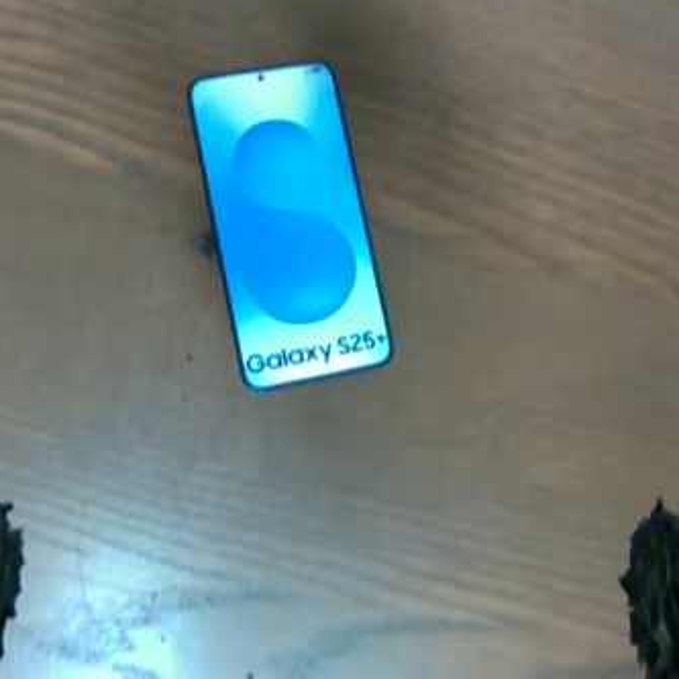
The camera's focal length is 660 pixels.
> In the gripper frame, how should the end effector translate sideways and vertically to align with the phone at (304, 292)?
Left by 12 mm, down by 61 mm.
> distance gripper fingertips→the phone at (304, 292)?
232 mm.
